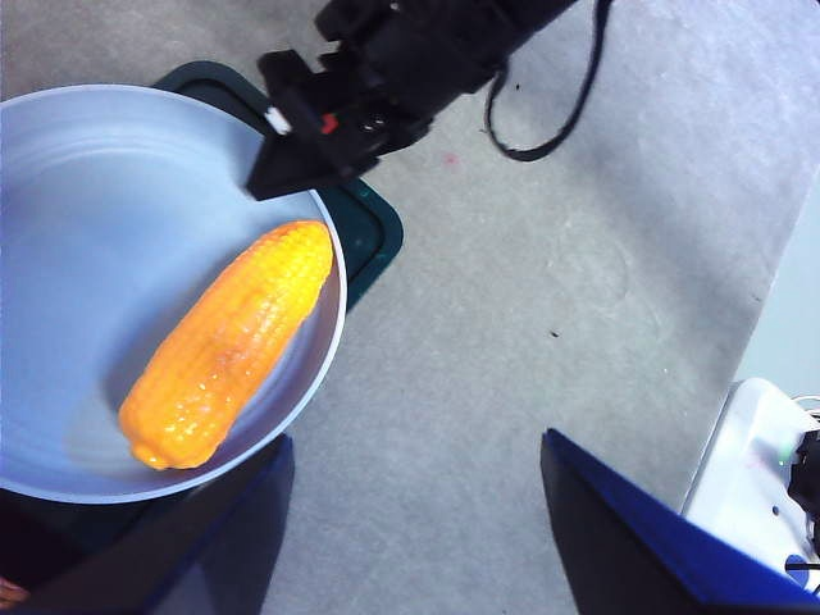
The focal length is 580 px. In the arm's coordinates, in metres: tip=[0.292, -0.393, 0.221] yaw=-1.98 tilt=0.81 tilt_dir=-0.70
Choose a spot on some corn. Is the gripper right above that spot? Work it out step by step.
Corn: pixel (214, 359)
Where the gripper would land: (312, 516)
Error right in the image ≈ -0.052 m
Error up in the image ≈ 0.059 m
Image right, in the arm's axes = (cos(yaw), sin(yaw)) = (cos(-1.98), sin(-1.98)) = (-0.398, -0.917)
Image up, in the arm's axes = (-sin(yaw), cos(yaw)) = (0.917, -0.398)
Move = error right × image right + error up × image up = -0.052 × (-0.398, -0.917) + 0.059 × (0.917, -0.398) = (0.075, 0.024) m
Goal = tip + move = (0.292, -0.393) + (0.075, 0.024) = (0.367, -0.369) m
Length of the move = √(0.075² + 0.024²) = 0.079 m
Lined up (within 0.02 m)? 0.079 ≥ 0.02, so no
